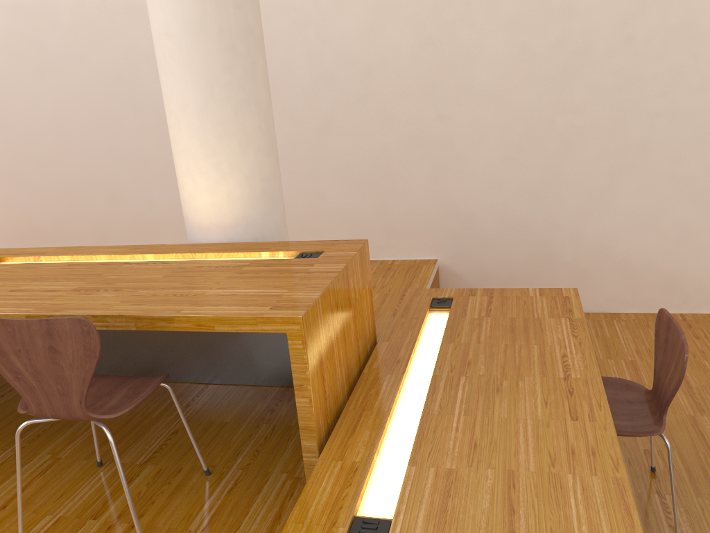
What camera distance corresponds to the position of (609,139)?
3.61 meters

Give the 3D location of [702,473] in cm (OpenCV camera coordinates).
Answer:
(133, 79, 234)

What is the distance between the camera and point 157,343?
2.61 m

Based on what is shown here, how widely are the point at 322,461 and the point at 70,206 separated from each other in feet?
12.5

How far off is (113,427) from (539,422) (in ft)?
5.16

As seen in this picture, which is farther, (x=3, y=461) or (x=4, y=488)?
(x=3, y=461)

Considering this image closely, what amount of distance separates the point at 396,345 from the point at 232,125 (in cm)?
104

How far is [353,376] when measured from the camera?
2.05m

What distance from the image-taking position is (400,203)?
4.03 m

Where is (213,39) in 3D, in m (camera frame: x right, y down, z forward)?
(-0.52, -0.83, 2.25)

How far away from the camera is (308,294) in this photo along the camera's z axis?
5.68 ft

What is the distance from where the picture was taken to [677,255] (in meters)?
3.71

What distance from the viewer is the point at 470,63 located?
144 inches

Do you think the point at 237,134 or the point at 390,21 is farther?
the point at 390,21

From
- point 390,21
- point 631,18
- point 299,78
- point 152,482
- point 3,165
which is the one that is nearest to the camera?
point 152,482

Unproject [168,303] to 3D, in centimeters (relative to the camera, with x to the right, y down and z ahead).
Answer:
(-54, 11, 177)

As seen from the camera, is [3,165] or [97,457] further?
[3,165]

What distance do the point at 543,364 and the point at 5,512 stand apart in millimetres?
1752

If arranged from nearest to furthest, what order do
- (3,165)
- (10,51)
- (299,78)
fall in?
1. (299,78)
2. (10,51)
3. (3,165)

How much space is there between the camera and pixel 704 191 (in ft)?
11.7

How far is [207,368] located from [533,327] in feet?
4.38

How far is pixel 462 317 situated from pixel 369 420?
2.69ft

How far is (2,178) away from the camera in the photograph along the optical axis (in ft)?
15.5
